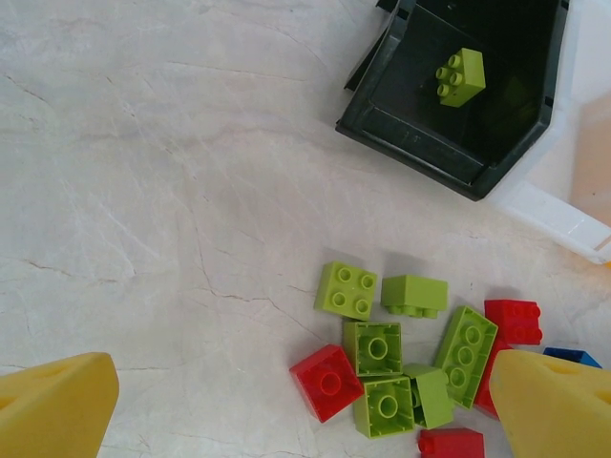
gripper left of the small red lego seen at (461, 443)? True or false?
True.

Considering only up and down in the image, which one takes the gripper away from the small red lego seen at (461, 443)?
Up.

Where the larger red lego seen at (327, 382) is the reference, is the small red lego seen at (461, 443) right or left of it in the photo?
Right.

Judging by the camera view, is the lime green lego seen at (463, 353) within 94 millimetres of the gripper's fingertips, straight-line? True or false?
False.

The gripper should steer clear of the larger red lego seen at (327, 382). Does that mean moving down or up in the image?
Up.

